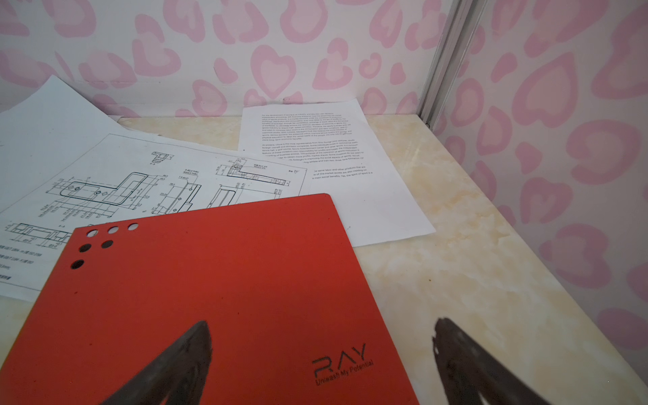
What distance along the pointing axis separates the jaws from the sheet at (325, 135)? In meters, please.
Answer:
0.302 meters.
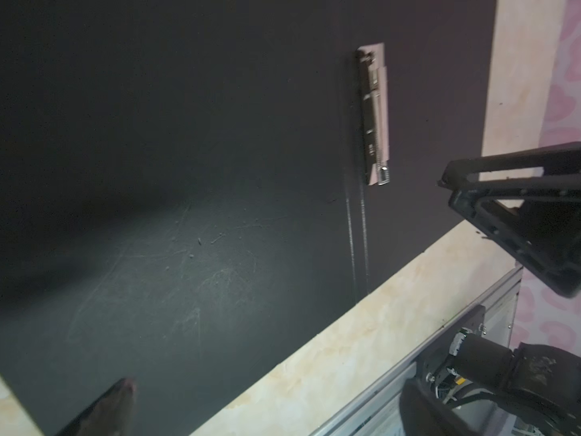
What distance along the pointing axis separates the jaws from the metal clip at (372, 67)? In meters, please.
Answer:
0.183 meters.
